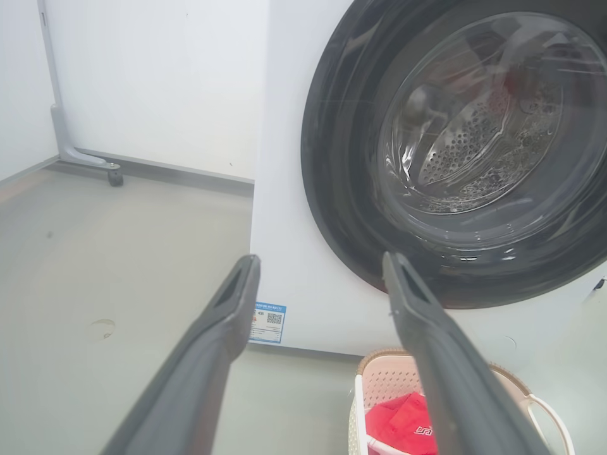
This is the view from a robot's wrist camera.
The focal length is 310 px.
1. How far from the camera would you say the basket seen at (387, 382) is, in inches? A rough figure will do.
20
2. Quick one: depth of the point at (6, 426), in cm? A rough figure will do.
45
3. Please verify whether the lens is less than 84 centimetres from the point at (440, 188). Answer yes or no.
yes
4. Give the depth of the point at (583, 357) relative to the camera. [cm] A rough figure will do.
72
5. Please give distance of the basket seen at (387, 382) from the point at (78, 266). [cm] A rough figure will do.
76
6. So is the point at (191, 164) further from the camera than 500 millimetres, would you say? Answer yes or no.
yes
